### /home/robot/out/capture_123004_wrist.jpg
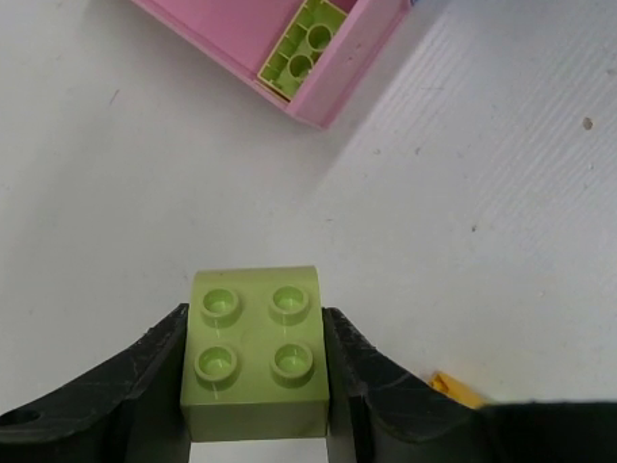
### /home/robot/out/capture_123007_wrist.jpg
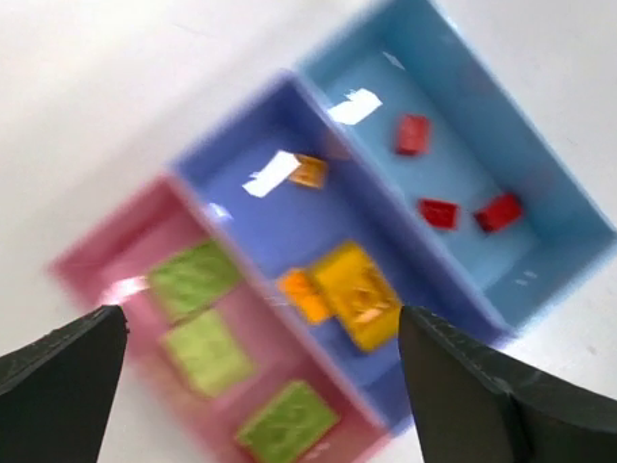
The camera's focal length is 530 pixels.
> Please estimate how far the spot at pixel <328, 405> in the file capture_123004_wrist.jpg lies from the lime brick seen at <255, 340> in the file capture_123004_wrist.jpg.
approx 2.1 centimetres
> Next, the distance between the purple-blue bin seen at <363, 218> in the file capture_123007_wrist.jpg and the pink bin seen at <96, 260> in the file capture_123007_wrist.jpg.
I'd say 15.5 centimetres.
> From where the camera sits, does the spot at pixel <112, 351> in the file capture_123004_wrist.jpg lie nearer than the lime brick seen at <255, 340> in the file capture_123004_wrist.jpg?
no
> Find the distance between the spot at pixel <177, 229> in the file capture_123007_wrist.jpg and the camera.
31.4 centimetres.
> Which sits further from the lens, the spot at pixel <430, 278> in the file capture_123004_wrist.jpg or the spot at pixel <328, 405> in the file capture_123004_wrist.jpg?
the spot at pixel <430, 278> in the file capture_123004_wrist.jpg
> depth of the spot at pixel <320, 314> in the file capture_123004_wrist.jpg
Roughly 12.3 centimetres from the viewpoint.
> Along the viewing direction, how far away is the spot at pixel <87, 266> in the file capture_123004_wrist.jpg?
32.4 centimetres from the camera.
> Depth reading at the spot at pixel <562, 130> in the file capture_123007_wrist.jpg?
Close to 34.0 centimetres.
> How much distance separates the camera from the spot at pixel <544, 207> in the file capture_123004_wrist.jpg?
The spot at pixel <544, 207> in the file capture_123004_wrist.jpg sits about 26.5 centimetres away.
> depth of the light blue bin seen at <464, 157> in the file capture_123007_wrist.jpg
Approximately 32.9 centimetres.
